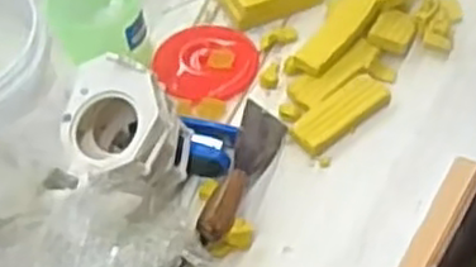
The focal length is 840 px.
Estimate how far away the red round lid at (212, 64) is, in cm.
96.3
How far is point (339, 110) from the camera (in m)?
0.910
